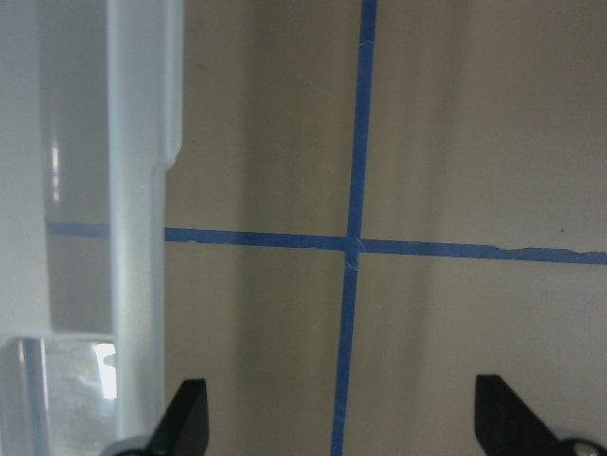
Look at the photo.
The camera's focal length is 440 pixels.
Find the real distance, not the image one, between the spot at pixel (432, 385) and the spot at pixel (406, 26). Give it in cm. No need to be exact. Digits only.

26

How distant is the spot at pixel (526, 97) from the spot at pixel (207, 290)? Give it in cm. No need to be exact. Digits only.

26

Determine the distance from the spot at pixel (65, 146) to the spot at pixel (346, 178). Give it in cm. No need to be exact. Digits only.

19

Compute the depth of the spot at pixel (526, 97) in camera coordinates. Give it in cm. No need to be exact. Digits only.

30

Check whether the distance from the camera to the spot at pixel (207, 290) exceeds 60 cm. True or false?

false

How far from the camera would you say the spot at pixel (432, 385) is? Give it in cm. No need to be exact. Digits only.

34

